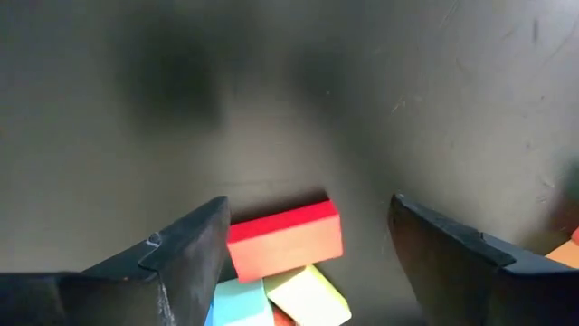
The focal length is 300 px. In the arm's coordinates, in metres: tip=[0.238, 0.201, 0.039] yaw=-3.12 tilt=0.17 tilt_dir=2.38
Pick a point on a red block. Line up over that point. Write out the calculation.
Red block: at (285, 240)
Going straight down, the gripper lands at: (298, 155)
Error right in the image ≈ -0.010 m
Error up in the image ≈ -0.041 m
Image right, in the arm's axes = (cos(yaw), sin(yaw)) = (cos(-3.12), sin(-3.12)) = (-1.000, -0.022)
Image up, in the arm's axes = (-sin(yaw), cos(yaw)) = (0.022, -1.000)
Move = error right * image right + error up * image up = -0.010 * (-1.000, -0.022) + (-0.041) * (0.022, -1.000) = (0.009, 0.041) m
Goal = tip + move = (0.238, 0.201) + (0.009, 0.041) = (0.247, 0.242) m
Length of the move = sqrt(0.009^2 + 0.041^2) = 0.042 m
Lined up to begin with (within 0.02 m)? 0.042 >= 0.02, so no
